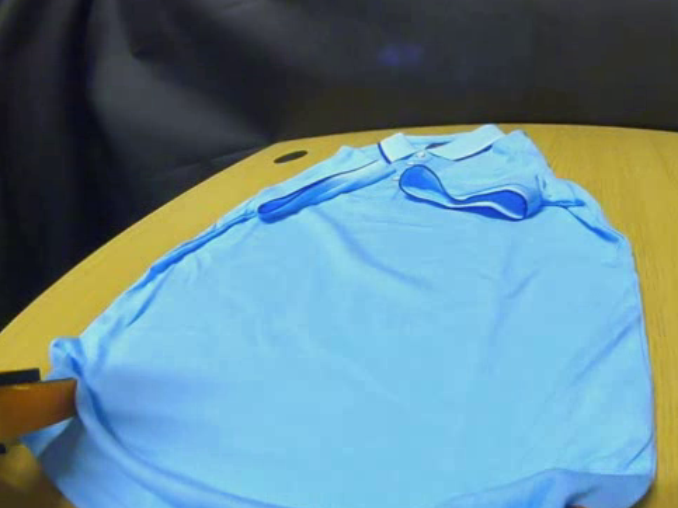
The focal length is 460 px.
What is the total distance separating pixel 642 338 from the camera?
0.587ft

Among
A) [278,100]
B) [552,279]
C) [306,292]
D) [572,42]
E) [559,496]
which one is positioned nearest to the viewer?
[559,496]

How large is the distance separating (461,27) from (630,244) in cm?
51.7

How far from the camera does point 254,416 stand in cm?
21.1

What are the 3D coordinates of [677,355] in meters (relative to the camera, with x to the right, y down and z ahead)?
(0.156, 0.050, 0.162)

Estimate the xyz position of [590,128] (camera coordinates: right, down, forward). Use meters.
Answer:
(0.347, -0.229, 0.571)

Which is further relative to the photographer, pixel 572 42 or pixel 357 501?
pixel 572 42

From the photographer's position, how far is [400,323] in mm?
246

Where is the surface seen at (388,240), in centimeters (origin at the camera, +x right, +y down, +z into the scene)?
(3.7, -1.1, 34.3)

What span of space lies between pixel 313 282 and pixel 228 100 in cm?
64.2

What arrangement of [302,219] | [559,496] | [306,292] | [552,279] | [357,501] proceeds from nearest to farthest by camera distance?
1. [559,496]
2. [357,501]
3. [552,279]
4. [306,292]
5. [302,219]

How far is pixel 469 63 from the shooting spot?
62.8 cm

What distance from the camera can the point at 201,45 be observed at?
2.368ft

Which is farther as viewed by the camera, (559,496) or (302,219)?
(302,219)

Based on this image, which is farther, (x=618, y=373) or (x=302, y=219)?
(x=302, y=219)

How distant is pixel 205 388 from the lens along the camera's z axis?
241 mm

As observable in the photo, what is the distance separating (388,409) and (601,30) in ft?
2.132

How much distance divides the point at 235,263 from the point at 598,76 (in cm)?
57.3

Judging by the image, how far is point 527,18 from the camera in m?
0.549

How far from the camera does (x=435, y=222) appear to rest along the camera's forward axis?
0.354 m

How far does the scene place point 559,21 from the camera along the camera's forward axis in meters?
0.529

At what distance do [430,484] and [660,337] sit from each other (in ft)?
0.464

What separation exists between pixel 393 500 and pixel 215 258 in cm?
29.5
